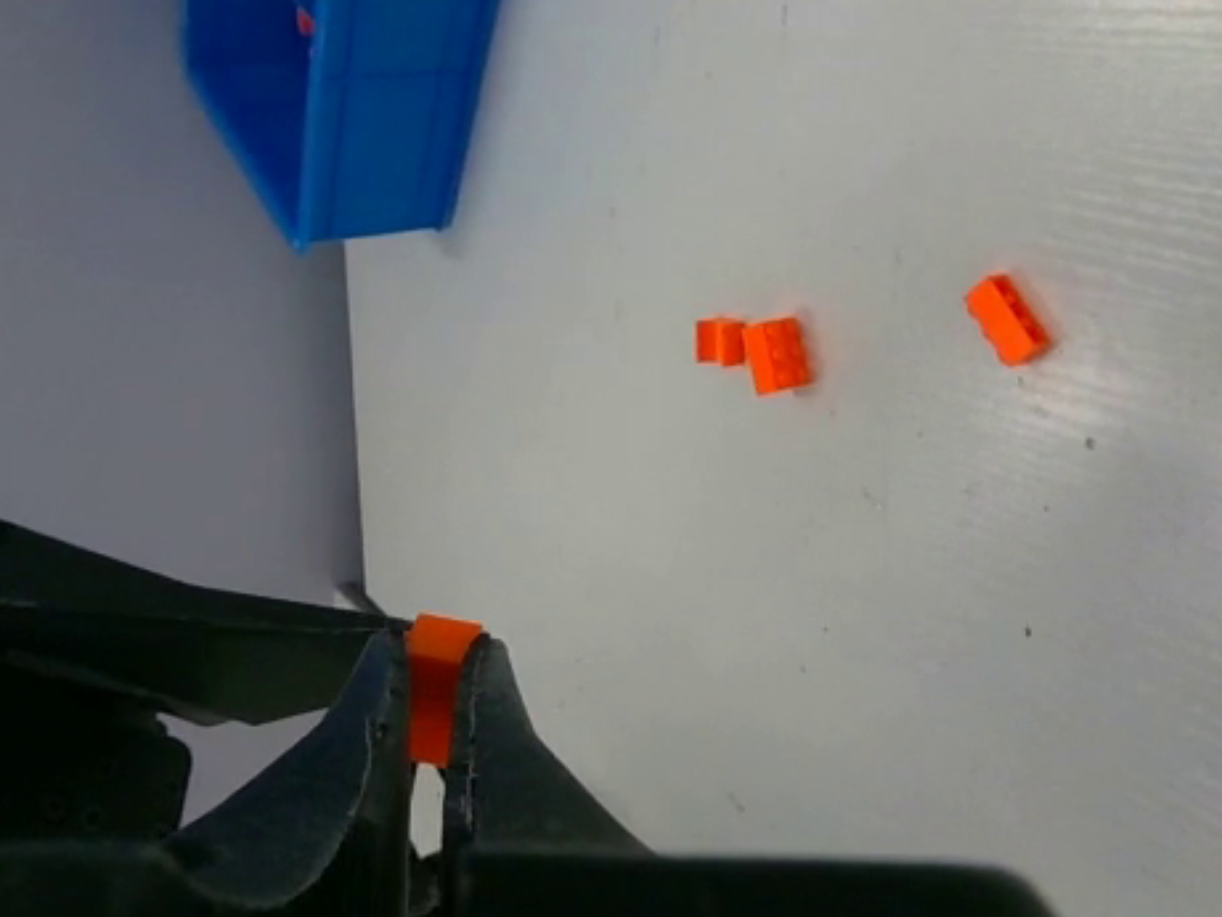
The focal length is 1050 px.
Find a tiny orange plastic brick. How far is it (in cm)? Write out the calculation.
Location: (998, 303)
Opposite edges: (981, 282), (1032, 359)
Apparent size = √((1032 - 981)² + (359 - 282)²) = 92 px
Actual size ≈ 2.5 cm
Distance = focal length · actual size / apparent size = 1050 · 2.5 / 92 = 28.5 cm
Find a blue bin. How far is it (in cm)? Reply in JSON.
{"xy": [337, 17], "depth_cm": 42.8}
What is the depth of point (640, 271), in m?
0.42
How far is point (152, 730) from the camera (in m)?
0.21
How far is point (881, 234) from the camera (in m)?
0.31
